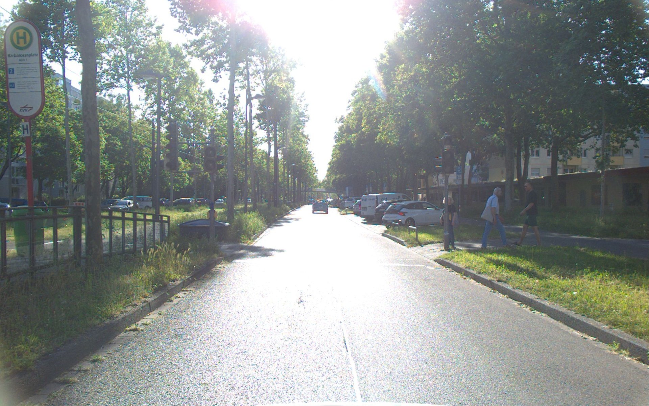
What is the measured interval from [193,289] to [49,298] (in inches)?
124

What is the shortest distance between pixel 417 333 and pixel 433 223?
2095 cm

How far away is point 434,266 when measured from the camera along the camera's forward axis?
13335 mm

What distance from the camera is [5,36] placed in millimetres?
7479

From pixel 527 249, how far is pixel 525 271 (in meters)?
3.45

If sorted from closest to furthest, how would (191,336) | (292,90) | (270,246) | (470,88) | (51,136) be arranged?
(191,336)
(270,246)
(470,88)
(51,136)
(292,90)

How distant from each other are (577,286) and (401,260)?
6.58m

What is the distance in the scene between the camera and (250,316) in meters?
7.17

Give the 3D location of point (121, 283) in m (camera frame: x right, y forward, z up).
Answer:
(-2.91, 7.59, -1.10)

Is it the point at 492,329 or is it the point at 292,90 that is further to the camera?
the point at 292,90

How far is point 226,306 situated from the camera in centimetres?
785

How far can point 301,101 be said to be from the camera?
69.0 metres

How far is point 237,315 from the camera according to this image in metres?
7.24

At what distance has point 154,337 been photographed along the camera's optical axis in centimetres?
604

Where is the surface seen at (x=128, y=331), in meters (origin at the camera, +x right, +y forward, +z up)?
(-2.32, 6.28, -1.44)

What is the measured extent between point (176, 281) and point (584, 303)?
6.19m

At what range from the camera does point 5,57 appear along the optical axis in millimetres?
7454

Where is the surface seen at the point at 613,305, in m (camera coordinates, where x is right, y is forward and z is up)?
(3.72, 7.16, -1.32)

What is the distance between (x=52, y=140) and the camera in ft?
163

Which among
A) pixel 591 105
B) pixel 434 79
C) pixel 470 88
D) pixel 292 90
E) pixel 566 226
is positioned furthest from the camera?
pixel 292 90

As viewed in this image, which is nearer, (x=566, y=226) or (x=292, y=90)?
(x=566, y=226)

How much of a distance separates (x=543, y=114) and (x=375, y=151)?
33.7 metres

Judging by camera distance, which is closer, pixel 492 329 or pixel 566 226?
pixel 492 329
